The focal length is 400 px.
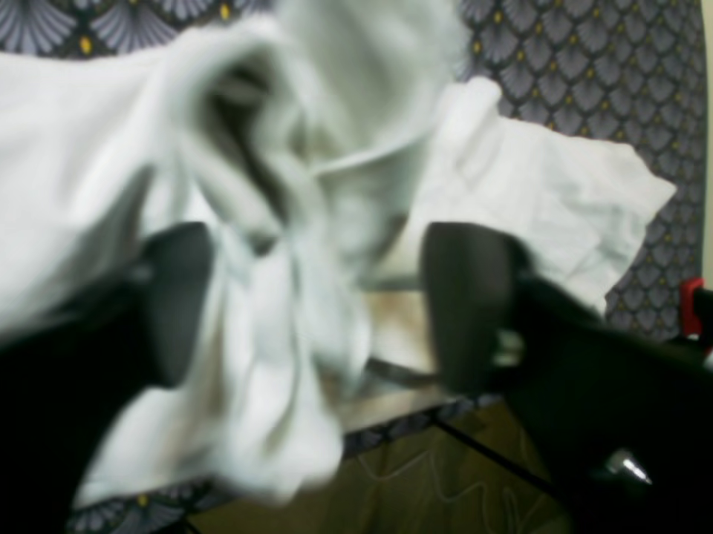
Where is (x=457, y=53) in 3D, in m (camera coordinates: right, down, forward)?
(0.057, -0.122, 0.236)

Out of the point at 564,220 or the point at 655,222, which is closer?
the point at 564,220

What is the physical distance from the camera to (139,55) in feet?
0.511

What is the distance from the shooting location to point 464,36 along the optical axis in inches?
9.39

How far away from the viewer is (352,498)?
1103 millimetres

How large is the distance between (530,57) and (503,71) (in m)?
0.028

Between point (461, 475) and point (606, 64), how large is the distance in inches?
50.89

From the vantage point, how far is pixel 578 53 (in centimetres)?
29.1

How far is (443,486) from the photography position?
127.0 centimetres

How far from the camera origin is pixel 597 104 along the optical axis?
0.307 metres

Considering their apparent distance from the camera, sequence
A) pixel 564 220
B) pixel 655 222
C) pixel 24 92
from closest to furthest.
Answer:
1. pixel 24 92
2. pixel 564 220
3. pixel 655 222

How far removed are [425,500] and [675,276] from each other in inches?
43.85

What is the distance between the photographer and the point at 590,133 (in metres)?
0.305

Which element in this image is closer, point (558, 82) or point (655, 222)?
point (558, 82)

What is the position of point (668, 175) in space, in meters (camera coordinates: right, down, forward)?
(0.264, -0.078, 0.365)

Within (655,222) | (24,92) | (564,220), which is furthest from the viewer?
(655,222)

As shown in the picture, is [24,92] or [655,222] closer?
[24,92]

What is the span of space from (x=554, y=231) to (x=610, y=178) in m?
0.060

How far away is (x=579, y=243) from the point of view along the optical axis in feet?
0.832

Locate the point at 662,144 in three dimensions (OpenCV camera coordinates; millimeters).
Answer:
(253, -102, 357)

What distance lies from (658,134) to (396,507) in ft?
3.845

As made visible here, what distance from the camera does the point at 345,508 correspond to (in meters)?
1.094

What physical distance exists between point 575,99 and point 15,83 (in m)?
0.319
